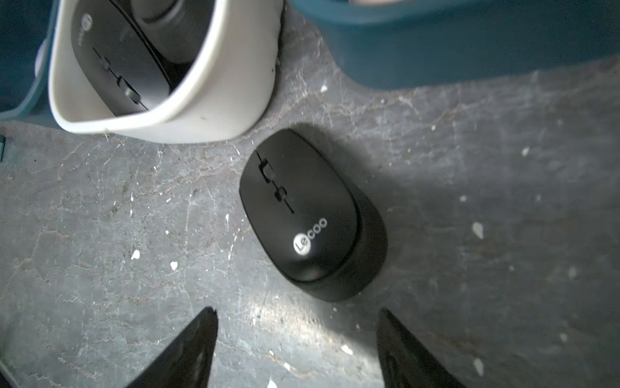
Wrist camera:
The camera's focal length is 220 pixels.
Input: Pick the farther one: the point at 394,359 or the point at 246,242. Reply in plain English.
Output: Of the point at 394,359 and the point at 246,242, the one with the larger depth is the point at 246,242.
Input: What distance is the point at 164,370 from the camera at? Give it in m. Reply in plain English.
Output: The camera sees the point at 164,370 at a depth of 0.061 m.
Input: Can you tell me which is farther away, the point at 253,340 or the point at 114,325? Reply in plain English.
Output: When the point at 253,340 and the point at 114,325 are compared by camera distance, the farther is the point at 114,325.
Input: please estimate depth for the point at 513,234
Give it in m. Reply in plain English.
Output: The photo places the point at 513,234 at a depth of 0.096 m.
